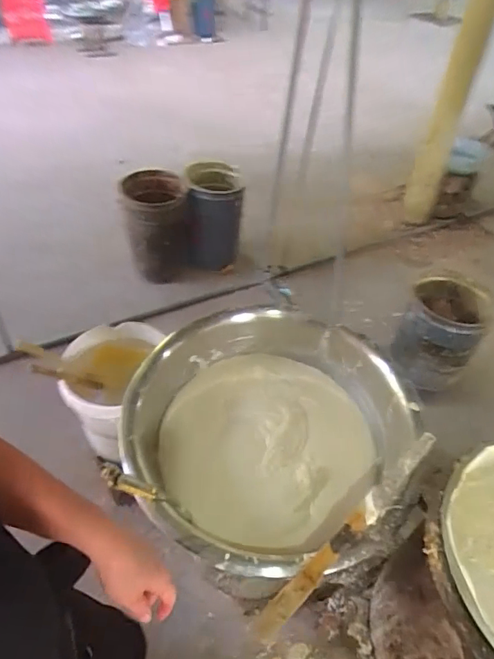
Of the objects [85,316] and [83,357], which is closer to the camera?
[83,357]

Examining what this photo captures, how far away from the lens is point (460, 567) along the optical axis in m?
0.625

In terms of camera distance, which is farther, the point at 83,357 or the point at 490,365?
the point at 490,365

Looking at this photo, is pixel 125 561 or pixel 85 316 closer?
pixel 125 561

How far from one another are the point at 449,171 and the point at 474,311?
1.268 meters

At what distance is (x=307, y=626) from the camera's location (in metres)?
1.284

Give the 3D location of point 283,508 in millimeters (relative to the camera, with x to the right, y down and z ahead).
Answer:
(70, 339, 876)

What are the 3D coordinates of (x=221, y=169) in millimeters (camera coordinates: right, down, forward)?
(-127, -799, 2309)

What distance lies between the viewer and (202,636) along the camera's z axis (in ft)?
4.098

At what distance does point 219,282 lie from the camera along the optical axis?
2250 mm

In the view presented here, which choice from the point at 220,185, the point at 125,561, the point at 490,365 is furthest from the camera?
the point at 220,185

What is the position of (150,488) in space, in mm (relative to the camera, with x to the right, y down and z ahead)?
(-152, 252, 731)

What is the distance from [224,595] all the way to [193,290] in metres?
1.356

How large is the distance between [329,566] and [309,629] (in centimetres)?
75.9

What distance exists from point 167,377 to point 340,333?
393 mm

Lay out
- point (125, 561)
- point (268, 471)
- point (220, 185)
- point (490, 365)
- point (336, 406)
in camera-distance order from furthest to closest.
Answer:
1. point (220, 185)
2. point (490, 365)
3. point (336, 406)
4. point (268, 471)
5. point (125, 561)

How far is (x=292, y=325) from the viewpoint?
105.5 centimetres

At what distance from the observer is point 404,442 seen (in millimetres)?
835

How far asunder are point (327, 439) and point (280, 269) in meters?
1.526

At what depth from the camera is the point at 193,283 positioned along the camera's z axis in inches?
88.96

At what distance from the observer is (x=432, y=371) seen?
1.683 m

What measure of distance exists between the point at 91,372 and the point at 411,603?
776mm

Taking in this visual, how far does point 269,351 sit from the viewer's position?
1.100 meters
